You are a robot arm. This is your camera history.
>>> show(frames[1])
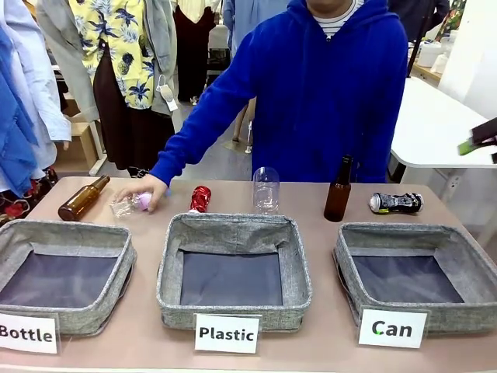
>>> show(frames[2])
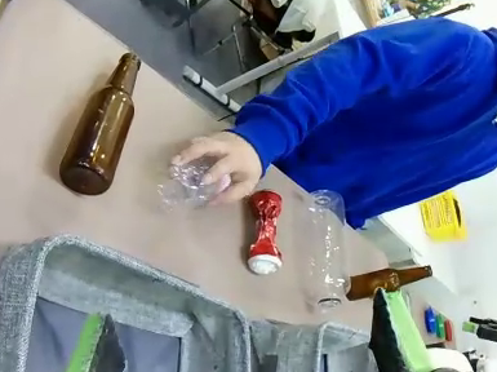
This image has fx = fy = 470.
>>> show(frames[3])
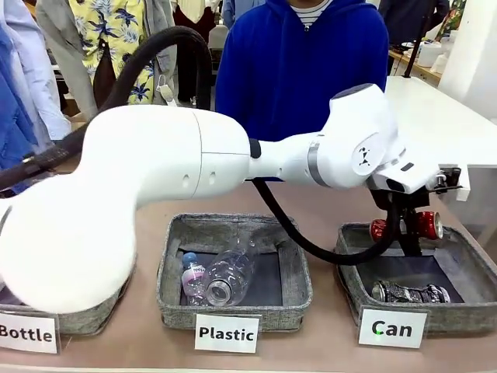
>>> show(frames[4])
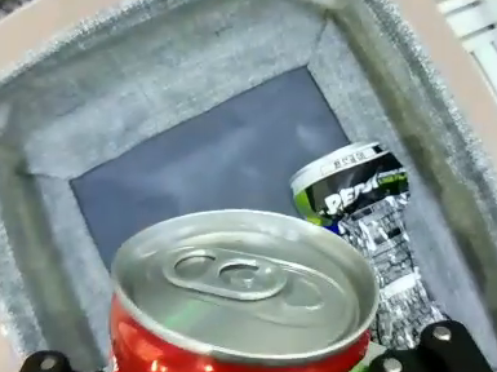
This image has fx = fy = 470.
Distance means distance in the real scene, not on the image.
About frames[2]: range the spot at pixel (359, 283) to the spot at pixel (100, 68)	27.8 inches
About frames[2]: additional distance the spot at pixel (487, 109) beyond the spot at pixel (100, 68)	11.0 inches
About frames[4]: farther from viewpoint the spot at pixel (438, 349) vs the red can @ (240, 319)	the spot at pixel (438, 349)
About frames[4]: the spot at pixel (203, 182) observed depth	10.6 inches
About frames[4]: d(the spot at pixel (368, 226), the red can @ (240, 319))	5.9 inches
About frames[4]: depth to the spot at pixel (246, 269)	3.6 inches
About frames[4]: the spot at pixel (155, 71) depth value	10.6 inches
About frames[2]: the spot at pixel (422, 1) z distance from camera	154.1 inches
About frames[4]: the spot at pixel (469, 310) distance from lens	9.7 inches
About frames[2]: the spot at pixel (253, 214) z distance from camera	29.3 inches
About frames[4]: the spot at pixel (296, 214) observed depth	10.3 inches
